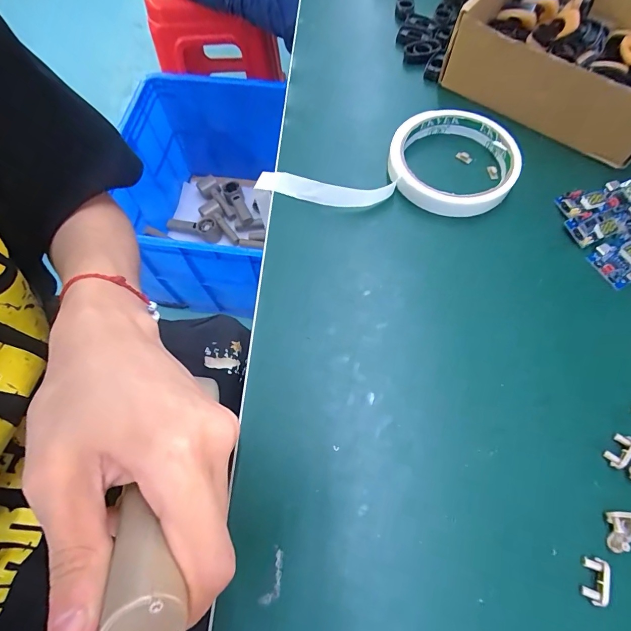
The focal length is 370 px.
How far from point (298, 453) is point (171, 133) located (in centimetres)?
102.3

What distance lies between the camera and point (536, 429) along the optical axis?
20.7cm

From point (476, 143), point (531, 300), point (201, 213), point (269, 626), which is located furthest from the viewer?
point (201, 213)

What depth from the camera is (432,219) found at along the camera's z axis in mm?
269

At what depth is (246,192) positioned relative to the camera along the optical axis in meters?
1.031

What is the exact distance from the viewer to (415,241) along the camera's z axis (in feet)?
0.873

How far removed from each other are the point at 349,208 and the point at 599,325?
0.180 m

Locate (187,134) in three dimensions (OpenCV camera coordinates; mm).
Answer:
(-339, -481, 974)

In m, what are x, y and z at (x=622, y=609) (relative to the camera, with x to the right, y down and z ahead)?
(0.143, 0.136, 0.171)

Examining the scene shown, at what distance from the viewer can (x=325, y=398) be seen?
0.705 feet

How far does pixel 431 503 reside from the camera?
19.4cm

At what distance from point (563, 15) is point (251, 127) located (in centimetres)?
87.0

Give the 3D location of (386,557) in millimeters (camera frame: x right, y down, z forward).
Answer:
(36, 121, 184)

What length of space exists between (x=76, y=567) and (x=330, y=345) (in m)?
0.153

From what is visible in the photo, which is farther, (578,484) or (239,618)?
(578,484)

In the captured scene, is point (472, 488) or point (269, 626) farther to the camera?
point (472, 488)

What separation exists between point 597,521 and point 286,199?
0.268 m

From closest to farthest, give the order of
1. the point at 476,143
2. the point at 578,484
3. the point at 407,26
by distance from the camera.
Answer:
1. the point at 578,484
2. the point at 476,143
3. the point at 407,26

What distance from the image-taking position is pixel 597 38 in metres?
0.305

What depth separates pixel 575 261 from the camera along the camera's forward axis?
0.250m

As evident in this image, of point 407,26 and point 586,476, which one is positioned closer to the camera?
point 586,476

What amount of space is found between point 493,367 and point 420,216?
0.390ft

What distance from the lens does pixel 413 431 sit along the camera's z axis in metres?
0.208
